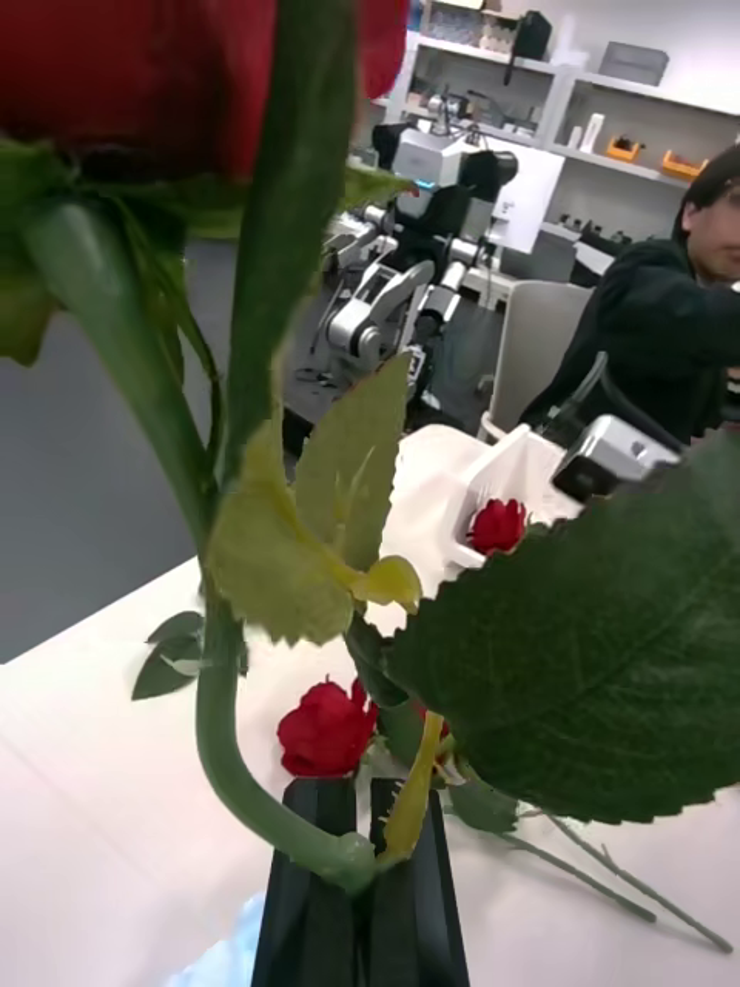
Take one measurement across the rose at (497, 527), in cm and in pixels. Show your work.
Actual size ~ 6.6 cm
Edges: (470, 527), (523, 527)
Size in the image = 523 - 470 = 53 px
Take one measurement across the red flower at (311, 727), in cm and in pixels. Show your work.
Actual size ~ 7.2 cm
Edges: (278, 727), (373, 727)
Size in the image = 373 - 278 = 95 px
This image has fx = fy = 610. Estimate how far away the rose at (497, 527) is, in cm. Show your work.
Depth = focal length * actual size / size in the image = 610 * 6.6 / 53 = 76.0 cm
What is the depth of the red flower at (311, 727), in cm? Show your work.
Depth = focal length * actual size / size in the image = 610 * 7.2 / 95 = 46.2 cm
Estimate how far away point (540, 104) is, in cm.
398.5
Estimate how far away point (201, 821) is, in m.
0.427
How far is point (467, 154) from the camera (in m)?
1.869
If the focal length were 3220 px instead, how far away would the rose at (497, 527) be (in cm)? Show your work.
Depth = focal length * actual size / size in the image = 3220 * 6.6 / 53 = 401.0 cm
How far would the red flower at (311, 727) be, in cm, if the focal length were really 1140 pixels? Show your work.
Depth = focal length * actual size / size in the image = 1140 * 7.2 / 95 = 86.4 cm
